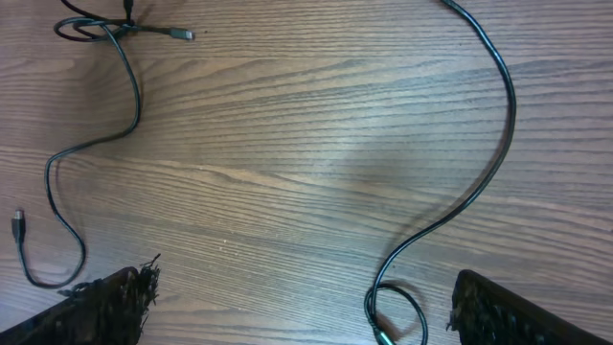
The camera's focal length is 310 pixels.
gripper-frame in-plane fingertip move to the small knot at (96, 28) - 264 millimeters to the left, 74 millimeters up
